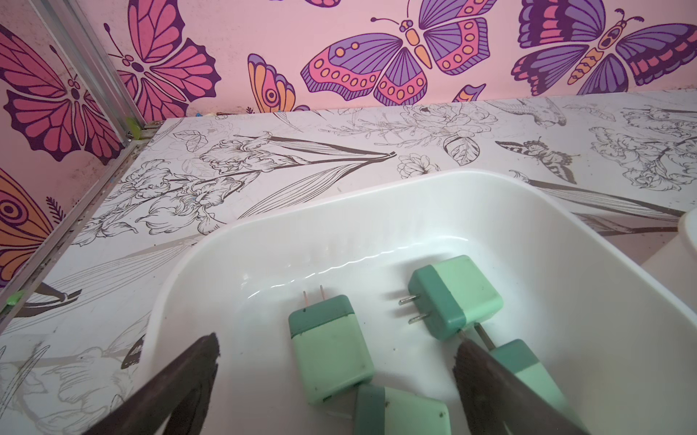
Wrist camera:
Q: How wide is the teal box located at <332, 357> from the gripper's point of view in cm? Format: JSON
A: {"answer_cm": 4.0}
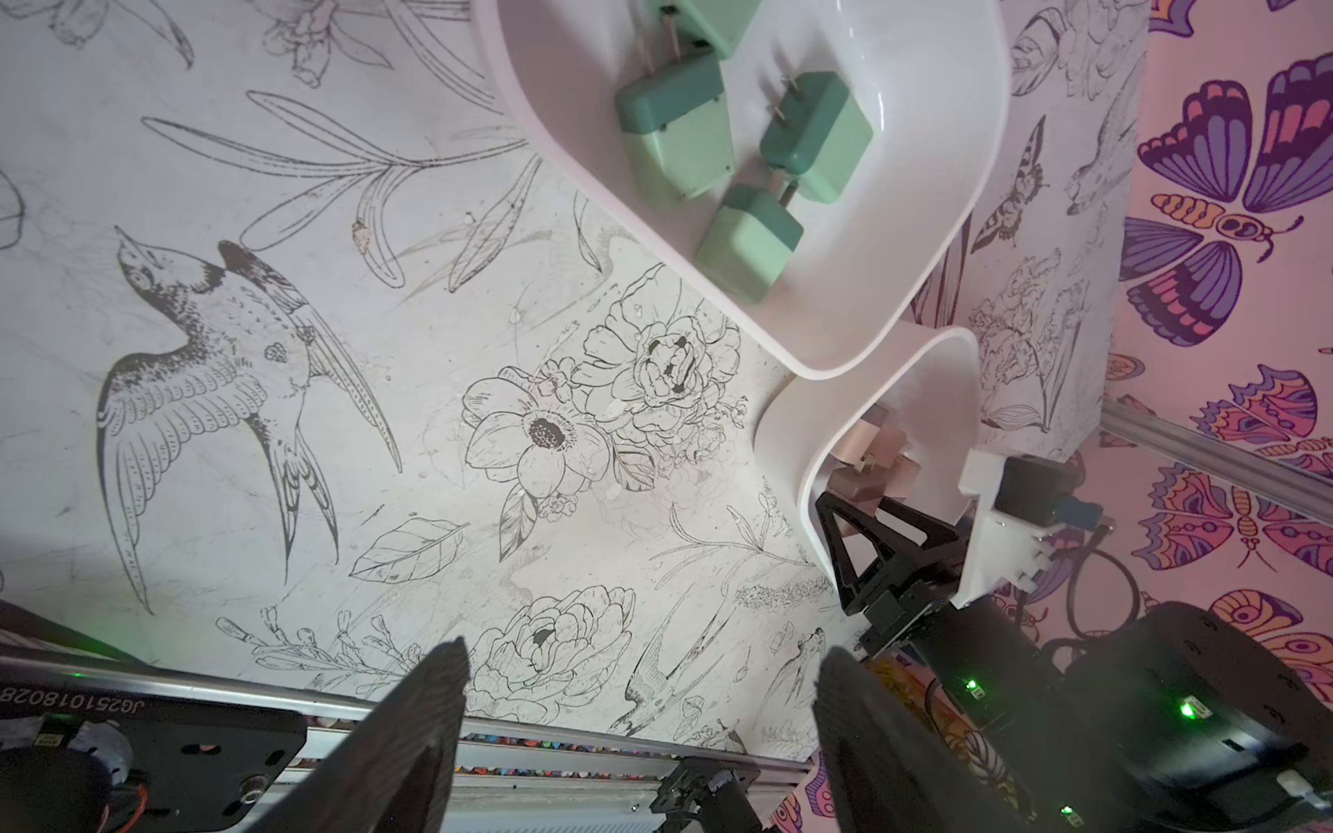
Q: How wide is the teal plug located at <816, 137> from the gripper's point of view in cm? Format: JSON
A: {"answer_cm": 5.1}
